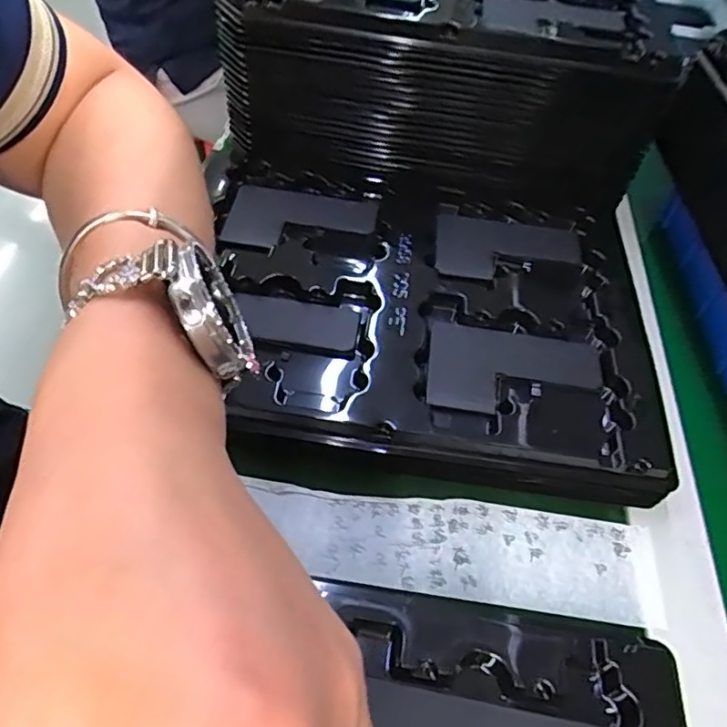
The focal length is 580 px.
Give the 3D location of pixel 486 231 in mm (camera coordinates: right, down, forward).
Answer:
(83, -89, 395)

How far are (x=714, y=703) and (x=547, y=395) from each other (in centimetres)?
15.3

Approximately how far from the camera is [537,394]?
314 millimetres

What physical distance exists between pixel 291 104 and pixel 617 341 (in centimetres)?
27.0

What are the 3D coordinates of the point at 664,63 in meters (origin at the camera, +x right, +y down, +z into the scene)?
(0.183, -0.183, 0.354)

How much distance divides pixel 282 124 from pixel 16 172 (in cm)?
20.9

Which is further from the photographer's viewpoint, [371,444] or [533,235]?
[533,235]

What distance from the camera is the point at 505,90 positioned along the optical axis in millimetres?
379

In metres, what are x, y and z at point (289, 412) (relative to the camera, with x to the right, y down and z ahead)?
(-0.037, 0.024, 0.288)

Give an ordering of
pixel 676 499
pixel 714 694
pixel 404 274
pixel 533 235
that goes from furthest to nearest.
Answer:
pixel 533 235 > pixel 404 274 > pixel 676 499 > pixel 714 694

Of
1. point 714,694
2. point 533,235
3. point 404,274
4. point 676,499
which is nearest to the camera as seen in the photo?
point 714,694

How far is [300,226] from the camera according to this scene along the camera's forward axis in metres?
0.382

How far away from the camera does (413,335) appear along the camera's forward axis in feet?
1.053

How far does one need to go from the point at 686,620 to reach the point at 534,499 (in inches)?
3.35

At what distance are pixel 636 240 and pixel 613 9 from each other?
0.544ft

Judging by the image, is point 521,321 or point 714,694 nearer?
point 714,694

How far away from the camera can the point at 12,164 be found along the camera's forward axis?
253 millimetres

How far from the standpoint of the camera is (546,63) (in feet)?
1.175

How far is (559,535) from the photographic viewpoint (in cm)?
29.4

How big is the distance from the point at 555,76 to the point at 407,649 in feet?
1.123

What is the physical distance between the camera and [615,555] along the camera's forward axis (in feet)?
0.949

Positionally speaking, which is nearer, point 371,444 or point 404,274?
point 371,444

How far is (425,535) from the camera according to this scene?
11.34 inches
